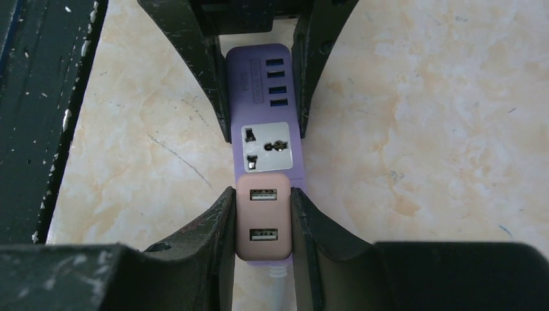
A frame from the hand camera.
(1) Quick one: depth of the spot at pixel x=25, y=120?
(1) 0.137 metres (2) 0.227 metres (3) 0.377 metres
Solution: (2)
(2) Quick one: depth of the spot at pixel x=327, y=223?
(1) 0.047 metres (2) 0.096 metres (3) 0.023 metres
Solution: (2)
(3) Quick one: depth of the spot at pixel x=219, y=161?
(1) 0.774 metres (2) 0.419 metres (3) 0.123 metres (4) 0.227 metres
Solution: (4)
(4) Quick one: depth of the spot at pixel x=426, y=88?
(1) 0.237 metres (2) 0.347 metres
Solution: (1)
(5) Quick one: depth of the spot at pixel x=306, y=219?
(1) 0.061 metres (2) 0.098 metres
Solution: (2)
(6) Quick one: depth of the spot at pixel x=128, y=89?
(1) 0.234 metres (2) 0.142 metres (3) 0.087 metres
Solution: (1)
